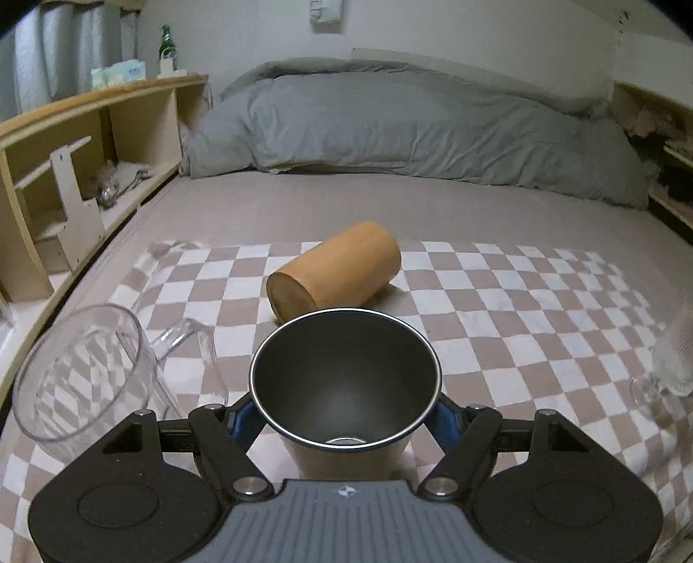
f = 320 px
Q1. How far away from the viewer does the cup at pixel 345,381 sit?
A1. 170 millimetres

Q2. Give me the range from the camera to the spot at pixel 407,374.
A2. 151 millimetres

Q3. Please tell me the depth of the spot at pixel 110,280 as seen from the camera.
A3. 417 millimetres

